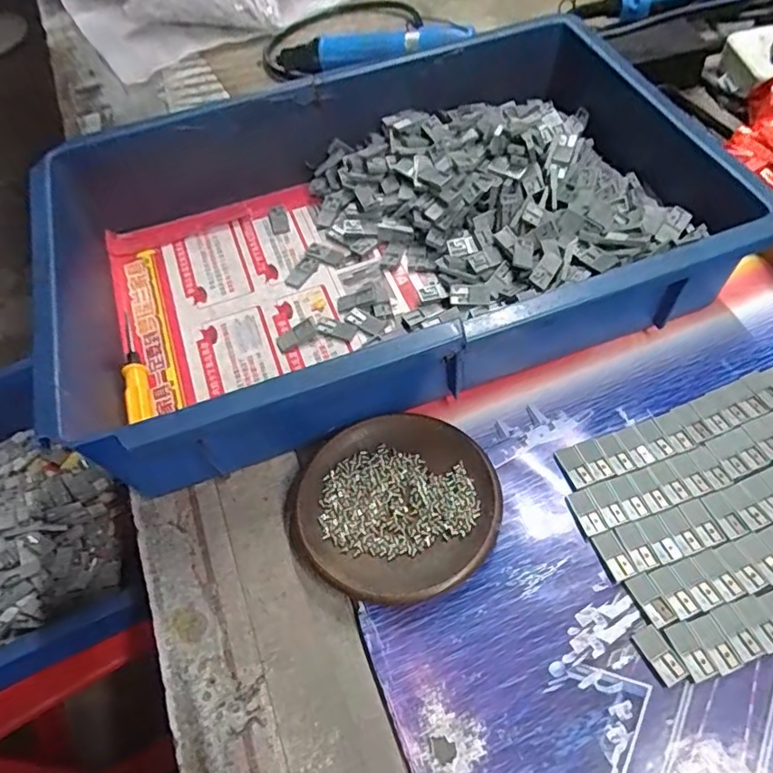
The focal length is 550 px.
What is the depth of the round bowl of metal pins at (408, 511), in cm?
31.3
